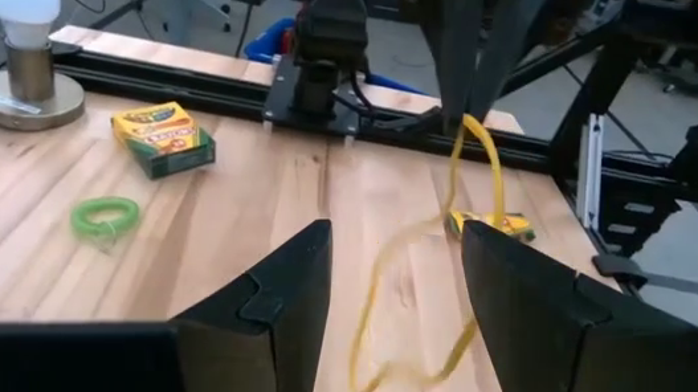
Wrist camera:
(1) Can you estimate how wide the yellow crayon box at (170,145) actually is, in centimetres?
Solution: around 7 cm
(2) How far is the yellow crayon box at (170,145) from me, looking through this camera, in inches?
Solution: around 18 in
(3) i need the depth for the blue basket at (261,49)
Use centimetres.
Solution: around 195 cm
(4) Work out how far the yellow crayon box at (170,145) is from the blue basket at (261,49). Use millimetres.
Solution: around 1614 mm
